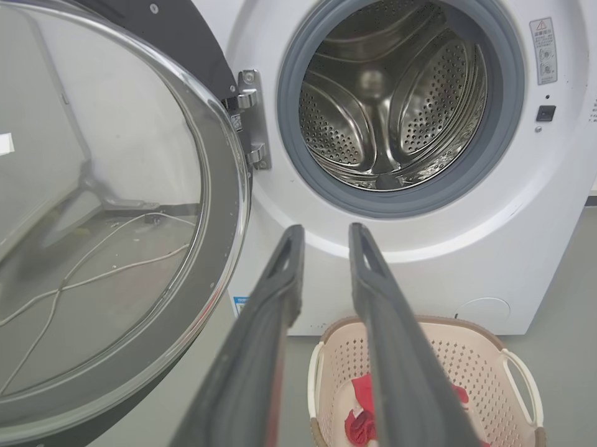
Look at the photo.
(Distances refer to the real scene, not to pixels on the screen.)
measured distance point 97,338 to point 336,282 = 36.4 centimeters.
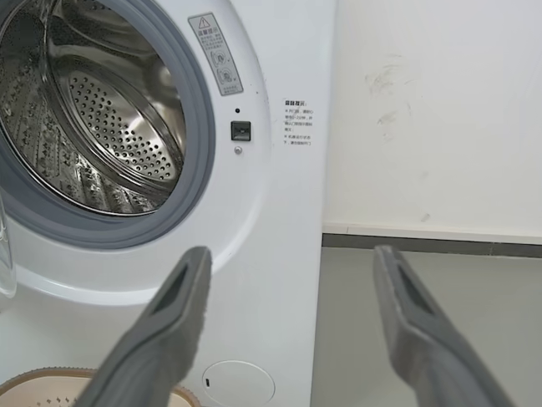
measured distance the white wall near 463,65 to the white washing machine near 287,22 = 69.0 centimeters.
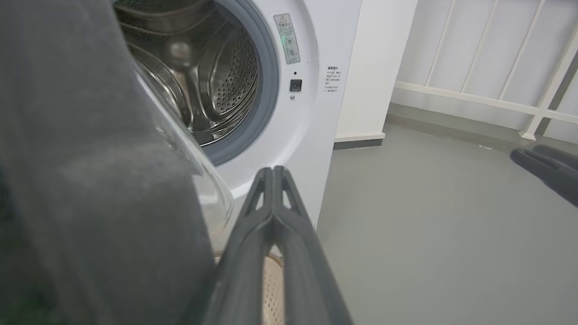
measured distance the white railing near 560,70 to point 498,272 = 139.8 centimeters.
